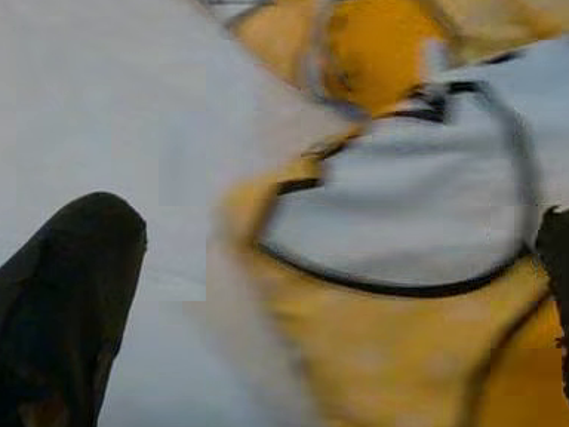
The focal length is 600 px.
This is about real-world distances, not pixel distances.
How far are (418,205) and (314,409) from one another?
0.099 metres

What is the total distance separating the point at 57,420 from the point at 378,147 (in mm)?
208

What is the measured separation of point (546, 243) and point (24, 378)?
8.2 centimetres

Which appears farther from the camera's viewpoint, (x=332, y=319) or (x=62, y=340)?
(x=332, y=319)

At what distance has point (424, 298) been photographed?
0.243 m

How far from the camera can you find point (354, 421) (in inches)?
9.92

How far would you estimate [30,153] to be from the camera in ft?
1.137

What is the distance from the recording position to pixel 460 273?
0.243m

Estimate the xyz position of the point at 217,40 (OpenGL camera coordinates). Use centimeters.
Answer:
(-4.7, 12.0, -41.4)

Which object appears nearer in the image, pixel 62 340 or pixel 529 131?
pixel 62 340

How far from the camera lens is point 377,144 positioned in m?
0.259

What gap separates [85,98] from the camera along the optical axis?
14.79 inches

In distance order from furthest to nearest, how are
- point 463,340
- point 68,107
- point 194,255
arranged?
1. point 68,107
2. point 194,255
3. point 463,340

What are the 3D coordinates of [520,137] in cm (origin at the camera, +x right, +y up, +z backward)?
(10.2, 3.3, -25.5)

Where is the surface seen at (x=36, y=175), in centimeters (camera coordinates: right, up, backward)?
(-13.7, 2.1, -33.6)

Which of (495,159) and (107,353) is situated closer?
(107,353)

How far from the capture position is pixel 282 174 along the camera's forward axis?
26.8 centimetres

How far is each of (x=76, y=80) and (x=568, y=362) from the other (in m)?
0.359

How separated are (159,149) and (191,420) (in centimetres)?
15.1

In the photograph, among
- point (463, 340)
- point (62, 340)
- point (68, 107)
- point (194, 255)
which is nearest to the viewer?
point (62, 340)

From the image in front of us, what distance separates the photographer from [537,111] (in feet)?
0.854

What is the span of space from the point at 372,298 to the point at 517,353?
6.0cm

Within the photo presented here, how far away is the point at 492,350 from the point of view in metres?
0.238
